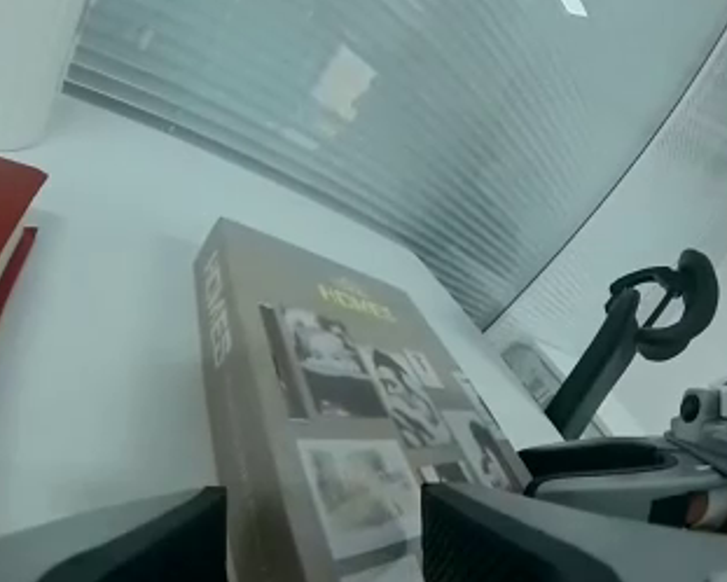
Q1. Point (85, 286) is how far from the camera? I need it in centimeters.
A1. approximately 13.6 cm

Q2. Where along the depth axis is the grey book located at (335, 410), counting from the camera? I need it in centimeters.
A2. approximately 11.5 cm

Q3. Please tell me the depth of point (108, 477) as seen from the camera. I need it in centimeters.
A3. approximately 8.6 cm

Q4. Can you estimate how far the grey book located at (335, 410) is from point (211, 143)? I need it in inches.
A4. approximately 17.0 in

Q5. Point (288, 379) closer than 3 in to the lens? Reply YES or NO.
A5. NO

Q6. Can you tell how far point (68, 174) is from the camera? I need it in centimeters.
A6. approximately 18.8 cm

